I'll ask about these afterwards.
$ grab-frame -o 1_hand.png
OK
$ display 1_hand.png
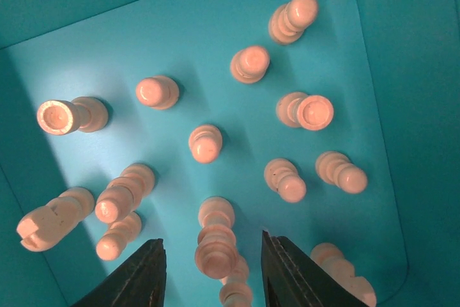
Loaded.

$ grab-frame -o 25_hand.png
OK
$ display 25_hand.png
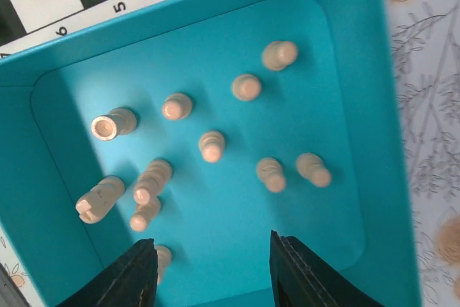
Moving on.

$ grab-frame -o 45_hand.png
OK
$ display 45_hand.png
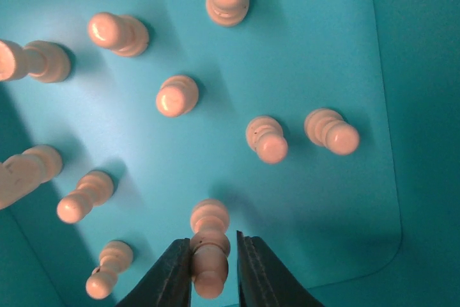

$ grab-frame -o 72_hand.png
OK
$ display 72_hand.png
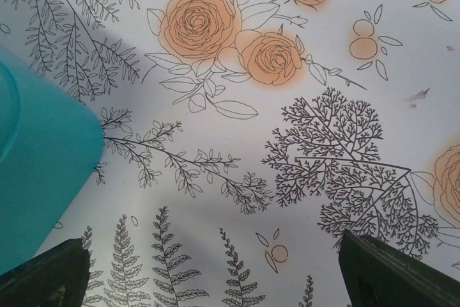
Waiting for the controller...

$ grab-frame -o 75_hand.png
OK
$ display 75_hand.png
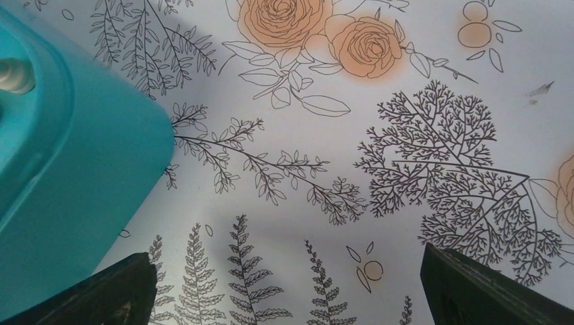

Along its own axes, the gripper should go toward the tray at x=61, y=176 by 64 millimeters left and 35 millimeters up.
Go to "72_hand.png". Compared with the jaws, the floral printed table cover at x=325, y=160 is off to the right.
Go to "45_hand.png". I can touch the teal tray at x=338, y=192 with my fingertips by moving 56 millimeters right, 1 millimeter up and 39 millimeters forward.
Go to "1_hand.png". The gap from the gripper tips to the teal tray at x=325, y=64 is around 95 millimeters.
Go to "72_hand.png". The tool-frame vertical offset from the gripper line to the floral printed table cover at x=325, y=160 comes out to 17 millimeters up.
